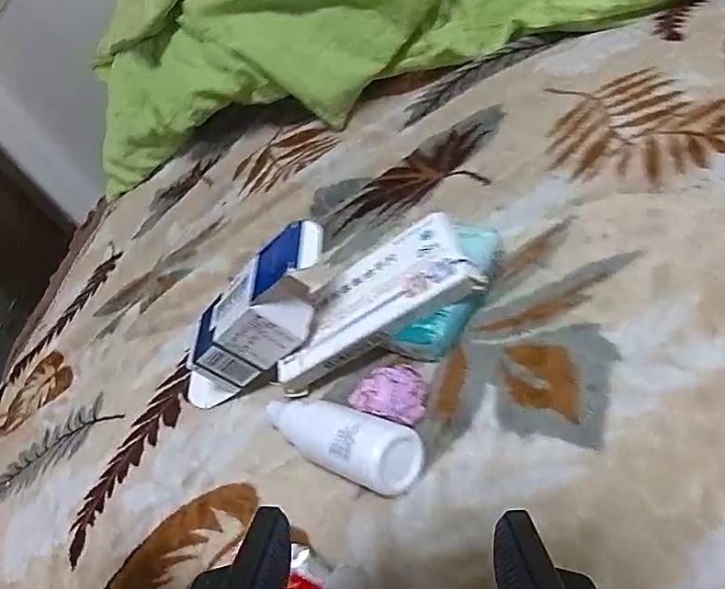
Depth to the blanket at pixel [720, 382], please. Maybe 17.9 cm.
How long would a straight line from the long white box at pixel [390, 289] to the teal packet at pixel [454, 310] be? They're about 3.3 cm apart.
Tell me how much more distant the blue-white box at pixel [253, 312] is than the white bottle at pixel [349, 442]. 4.4 cm more distance.
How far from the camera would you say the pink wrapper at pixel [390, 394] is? I'd say 24.1 cm.
